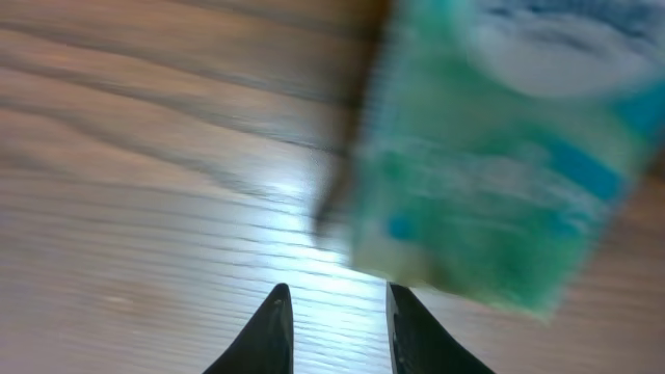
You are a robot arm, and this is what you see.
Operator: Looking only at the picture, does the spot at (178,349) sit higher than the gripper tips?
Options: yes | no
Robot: no
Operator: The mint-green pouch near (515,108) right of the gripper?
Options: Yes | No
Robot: Yes
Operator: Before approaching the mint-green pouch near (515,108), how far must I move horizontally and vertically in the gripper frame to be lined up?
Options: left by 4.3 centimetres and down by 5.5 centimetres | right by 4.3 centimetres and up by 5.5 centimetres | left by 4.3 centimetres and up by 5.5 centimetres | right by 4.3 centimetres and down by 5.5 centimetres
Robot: right by 4.3 centimetres and up by 5.5 centimetres
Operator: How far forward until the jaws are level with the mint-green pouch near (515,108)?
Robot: 0.7 centimetres
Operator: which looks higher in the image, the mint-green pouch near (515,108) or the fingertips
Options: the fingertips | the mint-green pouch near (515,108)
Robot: the mint-green pouch near (515,108)
